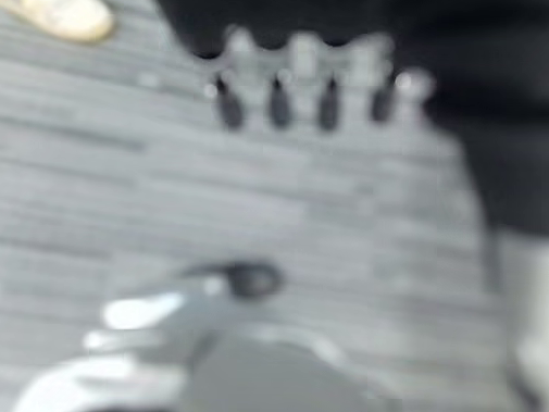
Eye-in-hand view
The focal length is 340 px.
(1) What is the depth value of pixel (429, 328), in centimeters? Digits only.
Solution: 62.2
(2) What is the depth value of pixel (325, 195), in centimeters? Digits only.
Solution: 63.8
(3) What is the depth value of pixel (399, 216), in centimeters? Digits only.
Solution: 64.1
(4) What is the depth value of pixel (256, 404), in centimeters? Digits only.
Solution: 14.1
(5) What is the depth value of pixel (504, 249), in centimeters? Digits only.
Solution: 12.2
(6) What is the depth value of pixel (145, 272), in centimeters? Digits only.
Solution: 60.4
